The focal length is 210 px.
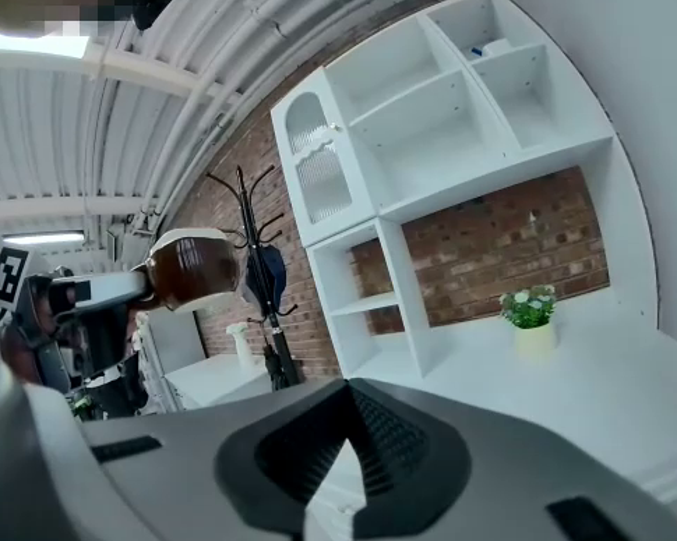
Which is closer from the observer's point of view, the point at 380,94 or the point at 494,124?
the point at 494,124

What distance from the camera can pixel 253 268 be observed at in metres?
0.86

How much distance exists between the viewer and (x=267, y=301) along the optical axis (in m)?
0.85

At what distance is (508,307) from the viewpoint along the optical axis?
51.5 cm

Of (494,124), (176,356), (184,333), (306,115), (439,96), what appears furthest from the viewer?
(184,333)

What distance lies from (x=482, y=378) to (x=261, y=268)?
869mm

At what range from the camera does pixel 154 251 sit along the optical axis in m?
0.18

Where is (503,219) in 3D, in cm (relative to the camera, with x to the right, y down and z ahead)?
(61.7, -19.7, 65.4)

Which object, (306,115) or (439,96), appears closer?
(439,96)

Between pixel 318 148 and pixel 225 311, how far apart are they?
1.66 meters

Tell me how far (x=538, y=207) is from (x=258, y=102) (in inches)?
73.14

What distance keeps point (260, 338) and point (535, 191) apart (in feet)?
5.95

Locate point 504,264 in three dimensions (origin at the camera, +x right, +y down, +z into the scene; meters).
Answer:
(0.629, -0.027, 0.668)

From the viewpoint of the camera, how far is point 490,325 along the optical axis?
24.56 inches

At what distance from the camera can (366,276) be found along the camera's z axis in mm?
990

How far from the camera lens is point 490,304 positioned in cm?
70.6

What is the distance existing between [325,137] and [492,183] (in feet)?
1.81

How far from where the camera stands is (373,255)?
0.96 m

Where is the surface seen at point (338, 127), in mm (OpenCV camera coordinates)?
(-4, -471, 619)

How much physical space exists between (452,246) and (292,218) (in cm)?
87.5

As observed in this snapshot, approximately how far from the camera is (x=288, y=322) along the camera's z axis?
1.32 metres

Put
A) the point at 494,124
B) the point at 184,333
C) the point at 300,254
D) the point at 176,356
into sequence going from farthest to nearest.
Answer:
the point at 184,333
the point at 176,356
the point at 300,254
the point at 494,124

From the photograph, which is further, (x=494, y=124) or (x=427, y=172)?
(x=427, y=172)
